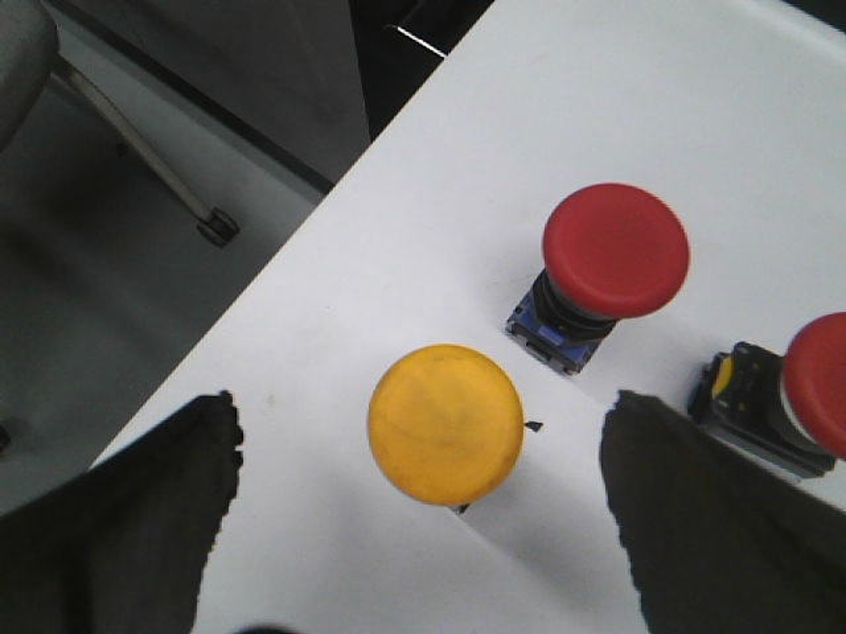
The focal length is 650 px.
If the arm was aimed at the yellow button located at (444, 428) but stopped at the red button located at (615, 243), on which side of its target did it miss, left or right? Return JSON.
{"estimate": "right"}
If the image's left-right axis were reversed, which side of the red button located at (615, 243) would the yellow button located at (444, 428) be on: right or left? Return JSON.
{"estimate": "right"}
